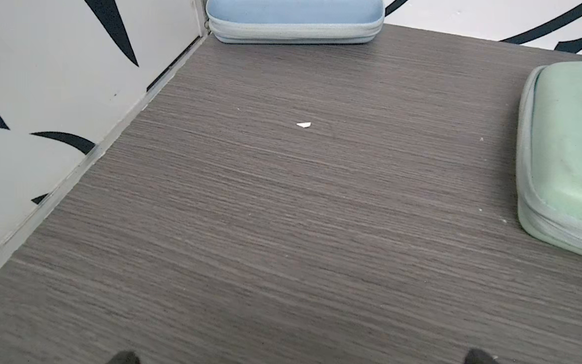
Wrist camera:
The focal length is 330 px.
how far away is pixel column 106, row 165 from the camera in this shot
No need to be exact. ~250 millimeters.
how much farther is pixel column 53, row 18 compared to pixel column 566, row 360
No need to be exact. ~100 millimeters.
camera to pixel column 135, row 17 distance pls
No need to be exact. ~335 millimeters.
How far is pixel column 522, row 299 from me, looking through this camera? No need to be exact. ~181 millimeters.
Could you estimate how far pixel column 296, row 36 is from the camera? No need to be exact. ~340 millimeters.
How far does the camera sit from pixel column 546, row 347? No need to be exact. ~166 millimeters.
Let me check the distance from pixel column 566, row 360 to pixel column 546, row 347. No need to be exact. ~9 millimeters.
